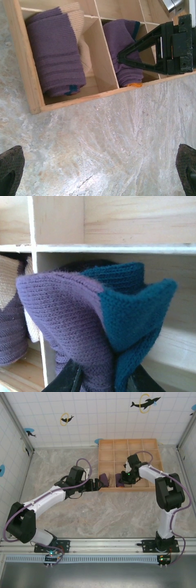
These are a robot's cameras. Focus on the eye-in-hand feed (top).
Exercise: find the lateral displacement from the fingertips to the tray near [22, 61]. Left 3.5 inches
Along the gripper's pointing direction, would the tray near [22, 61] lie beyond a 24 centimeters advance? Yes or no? No
